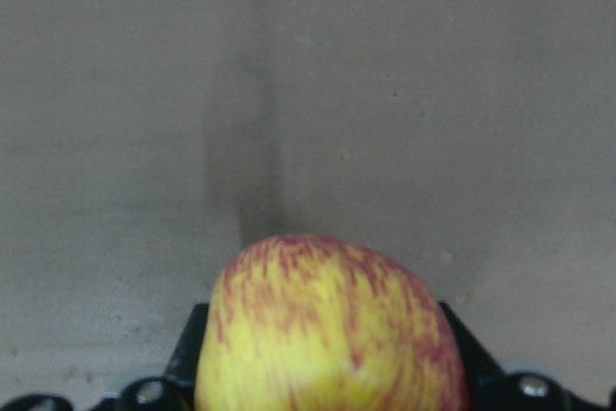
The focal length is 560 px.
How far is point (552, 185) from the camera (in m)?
0.156
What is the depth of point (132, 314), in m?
0.165
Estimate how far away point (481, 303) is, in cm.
16.1
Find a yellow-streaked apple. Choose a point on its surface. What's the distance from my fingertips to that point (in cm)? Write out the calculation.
Where the fingertips would meet: pixel (319, 331), depth ≈ 16.0 cm
Yellow-streaked apple: pixel (322, 328), depth ≈ 10.6 cm
Forward = object depth - fingertip depth = 10.6 - 16.0 = -5.4 cm
Right of the fingertips ≈ -0.3 cm
Down from the fingertips ≈ -2.0 cm
Total distance = √(forward² + right² + down²) = √((-5.4)² + (-0.3)² + (-2.0)²) = 5.8 cm
